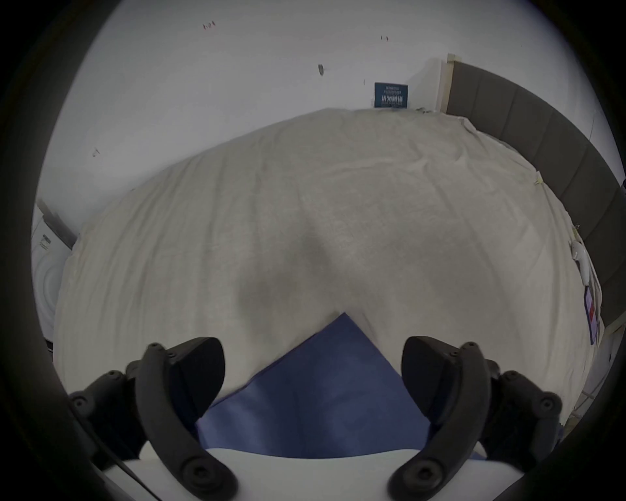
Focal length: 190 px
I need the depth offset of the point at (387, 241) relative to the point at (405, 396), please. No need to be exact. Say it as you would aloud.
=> Ten centimetres.
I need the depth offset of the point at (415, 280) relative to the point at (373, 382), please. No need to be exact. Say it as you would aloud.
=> Five centimetres.
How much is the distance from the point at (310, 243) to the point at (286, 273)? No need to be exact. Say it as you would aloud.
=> Five centimetres.
